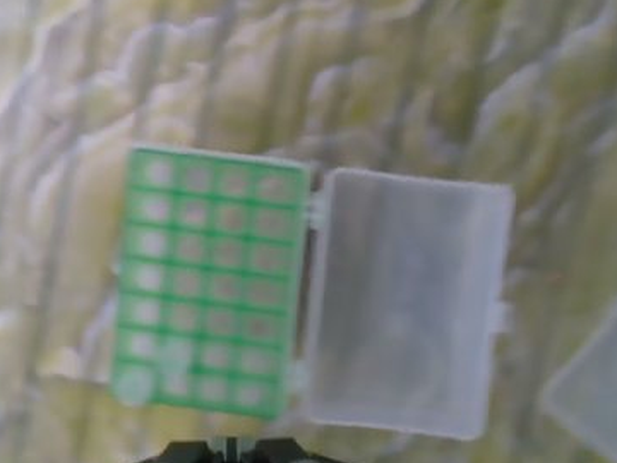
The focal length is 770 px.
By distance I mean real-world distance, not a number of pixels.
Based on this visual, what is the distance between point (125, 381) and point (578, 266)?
11.54 inches

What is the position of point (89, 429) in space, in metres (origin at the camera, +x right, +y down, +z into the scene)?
(-0.146, 0.132, 0.508)

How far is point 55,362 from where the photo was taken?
504 mm

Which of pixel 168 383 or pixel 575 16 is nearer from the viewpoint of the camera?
pixel 168 383

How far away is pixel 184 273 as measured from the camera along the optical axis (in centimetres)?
36.4

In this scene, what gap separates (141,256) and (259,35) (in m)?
0.188

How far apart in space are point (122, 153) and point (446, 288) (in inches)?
8.85

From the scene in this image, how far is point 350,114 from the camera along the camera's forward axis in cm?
49.1

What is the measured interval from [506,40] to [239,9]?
16.6 cm

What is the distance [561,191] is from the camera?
49.8cm

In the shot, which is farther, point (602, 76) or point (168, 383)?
point (602, 76)

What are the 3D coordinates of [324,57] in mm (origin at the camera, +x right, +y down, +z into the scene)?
(10, -109, 487)

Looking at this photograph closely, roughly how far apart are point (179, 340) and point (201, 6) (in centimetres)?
22.6

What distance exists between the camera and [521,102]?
49.2cm

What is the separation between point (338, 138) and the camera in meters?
0.492

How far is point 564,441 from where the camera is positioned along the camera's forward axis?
513mm

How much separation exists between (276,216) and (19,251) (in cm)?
22.0

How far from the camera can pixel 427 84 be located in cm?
49.0

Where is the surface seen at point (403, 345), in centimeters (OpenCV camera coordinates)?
(6.1, 7.3, 50.5)

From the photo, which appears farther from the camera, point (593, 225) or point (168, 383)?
point (593, 225)

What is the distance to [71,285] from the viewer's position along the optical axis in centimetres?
49.8
